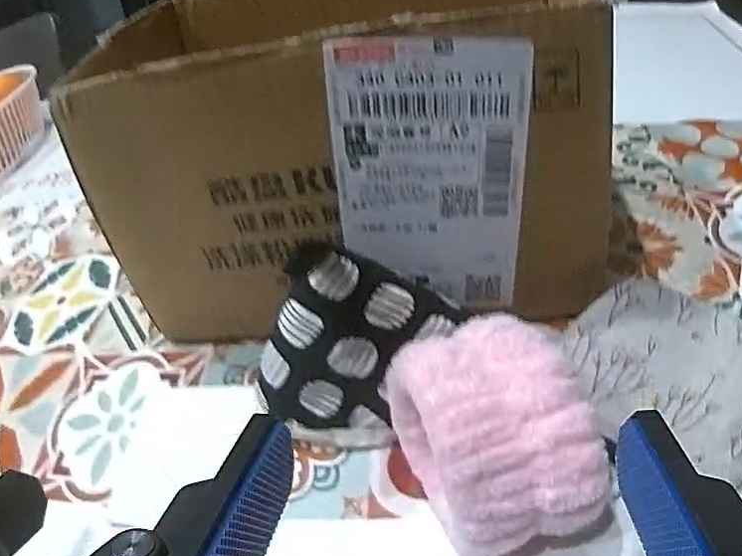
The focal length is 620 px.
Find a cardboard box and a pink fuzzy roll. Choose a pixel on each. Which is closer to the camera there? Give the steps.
Cardboard box: at (192, 123), depth ~ 21.8 cm
Pink fuzzy roll: at (495, 429), depth ~ 17.7 cm
Comparison: 17.7 < 21.8
Closer: pink fuzzy roll
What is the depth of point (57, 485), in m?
0.236
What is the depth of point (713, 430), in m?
0.216
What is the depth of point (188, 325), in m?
0.293
